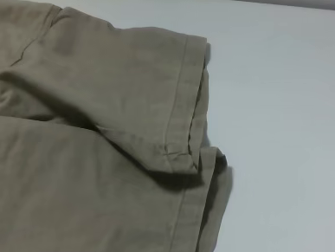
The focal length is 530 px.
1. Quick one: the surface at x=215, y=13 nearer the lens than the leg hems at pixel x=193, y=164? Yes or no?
No
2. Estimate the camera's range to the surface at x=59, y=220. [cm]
Approx. 42.3 centimetres
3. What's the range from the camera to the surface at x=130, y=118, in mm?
Approx. 493 millimetres
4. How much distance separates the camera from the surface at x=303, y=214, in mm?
Approx. 441 millimetres
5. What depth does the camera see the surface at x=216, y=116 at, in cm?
Approx. 52.1 centimetres
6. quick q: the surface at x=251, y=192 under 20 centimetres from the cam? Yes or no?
No
